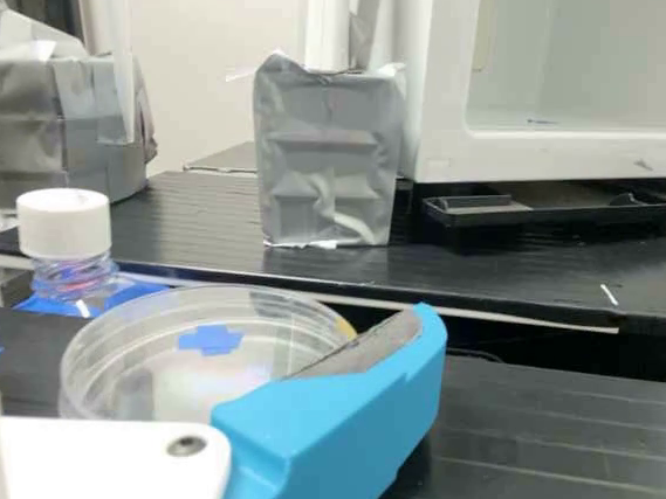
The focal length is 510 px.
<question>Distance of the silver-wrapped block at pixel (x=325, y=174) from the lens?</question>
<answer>33cm</answer>
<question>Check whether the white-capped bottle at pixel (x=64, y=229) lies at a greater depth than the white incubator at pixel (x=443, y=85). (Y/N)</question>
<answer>N</answer>
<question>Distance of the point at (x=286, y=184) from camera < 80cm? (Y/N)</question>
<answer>Y</answer>
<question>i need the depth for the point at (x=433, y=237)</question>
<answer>37cm</answer>
